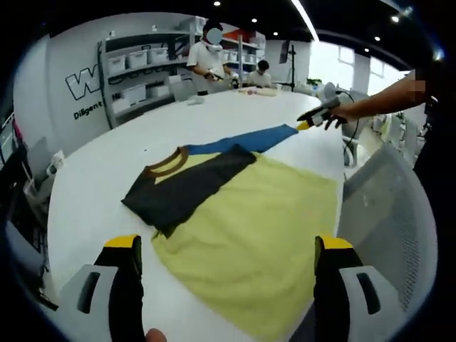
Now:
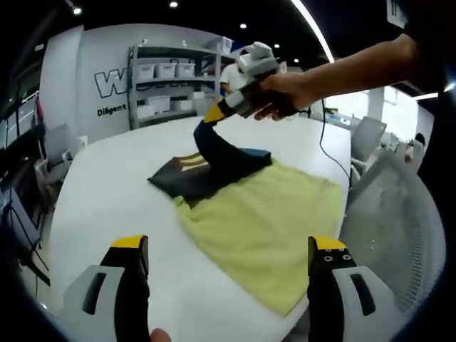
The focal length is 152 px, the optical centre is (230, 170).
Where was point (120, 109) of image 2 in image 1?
[96, 107]
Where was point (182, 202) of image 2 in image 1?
[158, 231]
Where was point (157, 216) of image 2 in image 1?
hidden
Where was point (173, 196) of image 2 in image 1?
[148, 223]
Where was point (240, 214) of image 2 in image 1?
[221, 239]
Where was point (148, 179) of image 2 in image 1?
[122, 201]
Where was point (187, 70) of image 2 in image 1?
[159, 55]
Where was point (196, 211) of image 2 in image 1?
[173, 240]
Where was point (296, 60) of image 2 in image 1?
[275, 34]
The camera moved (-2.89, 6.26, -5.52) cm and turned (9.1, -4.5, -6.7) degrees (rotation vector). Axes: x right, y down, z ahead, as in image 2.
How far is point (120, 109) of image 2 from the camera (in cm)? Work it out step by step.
Same point in image 1: (96, 107)
Lens distortion: too large to triangulate
Depth ≈ 187.3 cm
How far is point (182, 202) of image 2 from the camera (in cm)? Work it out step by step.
Same point in image 1: (158, 231)
Lens distortion: too large to triangulate
Depth ≈ 25.4 cm
